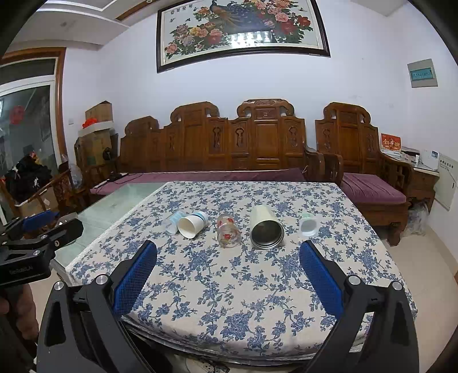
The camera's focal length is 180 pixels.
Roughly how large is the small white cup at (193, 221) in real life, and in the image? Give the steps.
Physical span ~ 10.1 cm
Opposite edges: (181, 233), (204, 212)
Span in the image = sqrt((204 - 181)**2 + (233 - 212)**2) = 31 px
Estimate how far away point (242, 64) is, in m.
1.350
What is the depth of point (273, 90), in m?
1.383
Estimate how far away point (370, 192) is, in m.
0.872
